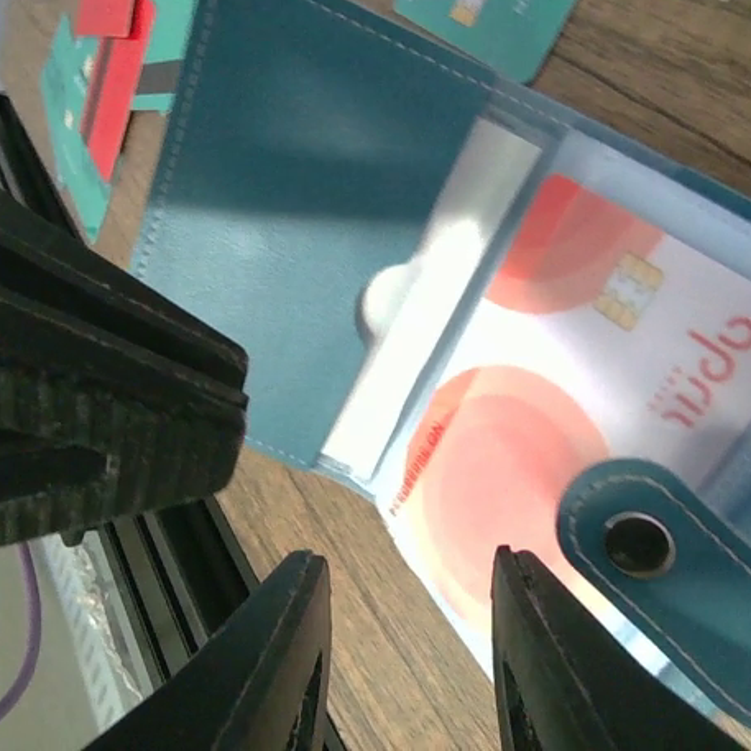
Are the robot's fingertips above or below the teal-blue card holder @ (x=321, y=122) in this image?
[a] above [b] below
[b] below

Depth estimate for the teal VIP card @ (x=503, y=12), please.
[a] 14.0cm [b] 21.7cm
[a] 14.0cm

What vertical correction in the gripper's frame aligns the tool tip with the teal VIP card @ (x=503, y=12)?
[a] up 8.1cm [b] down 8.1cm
[a] up 8.1cm

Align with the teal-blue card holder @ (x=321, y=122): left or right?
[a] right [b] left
[b] left

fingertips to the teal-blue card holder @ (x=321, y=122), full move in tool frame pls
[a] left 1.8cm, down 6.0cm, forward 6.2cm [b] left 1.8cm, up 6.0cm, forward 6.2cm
[b] left 1.8cm, up 6.0cm, forward 6.2cm

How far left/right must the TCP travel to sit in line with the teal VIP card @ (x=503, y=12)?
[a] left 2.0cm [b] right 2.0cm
[b] right 2.0cm

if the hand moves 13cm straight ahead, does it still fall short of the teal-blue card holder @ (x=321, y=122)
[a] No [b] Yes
[a] No

